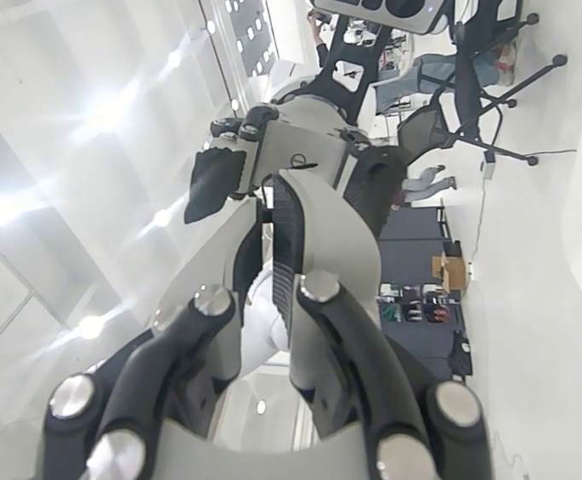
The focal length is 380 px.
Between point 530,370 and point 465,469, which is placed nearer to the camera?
point 465,469

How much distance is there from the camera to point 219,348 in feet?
0.278

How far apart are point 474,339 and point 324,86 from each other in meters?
4.346

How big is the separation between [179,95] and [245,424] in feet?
14.550

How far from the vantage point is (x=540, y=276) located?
235.6 centimetres

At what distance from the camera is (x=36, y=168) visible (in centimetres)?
319.6

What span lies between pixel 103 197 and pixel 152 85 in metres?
1.577

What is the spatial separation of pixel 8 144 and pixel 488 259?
13.837 feet

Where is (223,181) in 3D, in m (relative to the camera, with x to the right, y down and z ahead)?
(-0.033, -0.029, 0.178)

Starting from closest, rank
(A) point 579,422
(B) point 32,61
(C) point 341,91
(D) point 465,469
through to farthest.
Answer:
(D) point 465,469 → (C) point 341,91 → (A) point 579,422 → (B) point 32,61

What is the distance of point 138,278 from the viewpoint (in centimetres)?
433.6

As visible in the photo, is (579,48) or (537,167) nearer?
(579,48)

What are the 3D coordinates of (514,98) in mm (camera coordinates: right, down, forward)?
(1467, -960, 2518)

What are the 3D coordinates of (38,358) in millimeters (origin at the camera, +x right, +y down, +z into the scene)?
(-2342, 1068, 3477)

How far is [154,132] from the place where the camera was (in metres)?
4.440

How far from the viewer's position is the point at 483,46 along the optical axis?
2.356 metres

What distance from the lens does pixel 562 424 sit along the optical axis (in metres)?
2.288

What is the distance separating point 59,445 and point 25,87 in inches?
160.23

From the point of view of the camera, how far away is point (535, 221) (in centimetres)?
236.4

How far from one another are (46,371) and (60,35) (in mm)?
3215

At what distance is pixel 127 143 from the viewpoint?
160.79 inches

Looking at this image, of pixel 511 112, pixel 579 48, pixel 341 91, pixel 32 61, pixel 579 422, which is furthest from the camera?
pixel 32 61

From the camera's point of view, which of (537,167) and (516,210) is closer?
(537,167)
